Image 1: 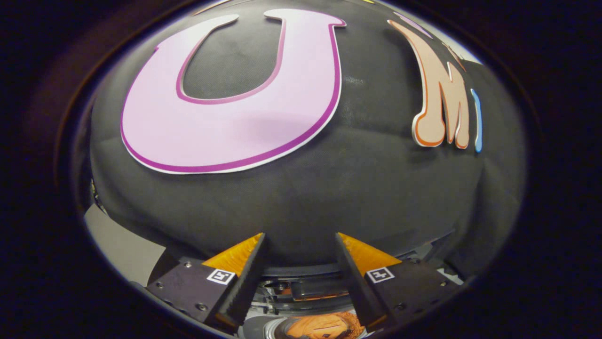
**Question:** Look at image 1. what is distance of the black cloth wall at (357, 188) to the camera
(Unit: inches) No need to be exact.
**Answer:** 7 inches.

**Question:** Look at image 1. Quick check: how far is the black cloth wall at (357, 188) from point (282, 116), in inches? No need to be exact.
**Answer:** 5 inches.

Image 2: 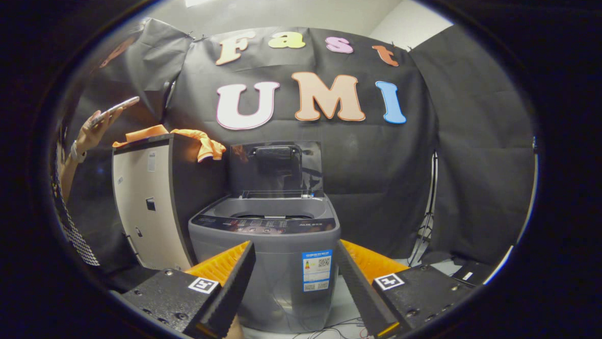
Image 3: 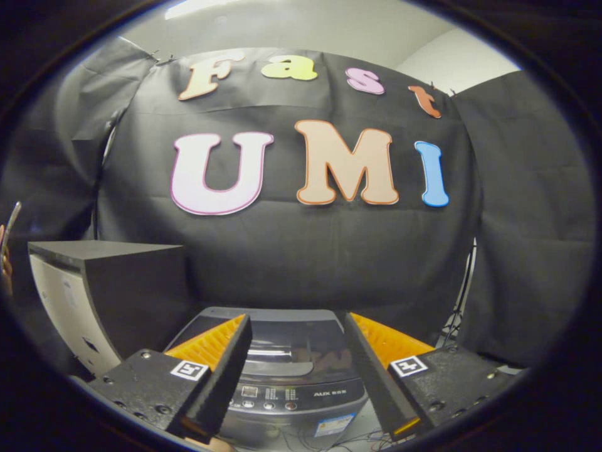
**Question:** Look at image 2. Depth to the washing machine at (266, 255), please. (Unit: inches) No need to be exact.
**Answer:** 11 inches.

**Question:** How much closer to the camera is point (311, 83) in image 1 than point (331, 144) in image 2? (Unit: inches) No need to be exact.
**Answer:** 22 inches.

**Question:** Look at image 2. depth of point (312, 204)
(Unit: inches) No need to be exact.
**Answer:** 22 inches.

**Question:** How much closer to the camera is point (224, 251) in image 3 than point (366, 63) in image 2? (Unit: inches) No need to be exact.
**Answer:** 7 inches.

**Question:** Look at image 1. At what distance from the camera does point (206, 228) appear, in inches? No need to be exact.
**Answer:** 6 inches.

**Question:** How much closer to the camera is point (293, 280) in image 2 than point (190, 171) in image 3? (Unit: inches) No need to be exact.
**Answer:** 8 inches.

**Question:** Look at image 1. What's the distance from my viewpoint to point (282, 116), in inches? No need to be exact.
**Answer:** 5 inches.

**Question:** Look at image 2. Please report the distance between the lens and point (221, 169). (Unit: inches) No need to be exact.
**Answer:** 22 inches.

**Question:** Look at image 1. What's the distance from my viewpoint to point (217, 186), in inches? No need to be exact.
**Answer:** 5 inches.

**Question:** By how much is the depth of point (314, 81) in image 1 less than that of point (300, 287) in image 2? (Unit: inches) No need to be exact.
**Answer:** 7 inches.

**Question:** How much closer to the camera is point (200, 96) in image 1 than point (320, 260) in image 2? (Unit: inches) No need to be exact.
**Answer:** 8 inches.

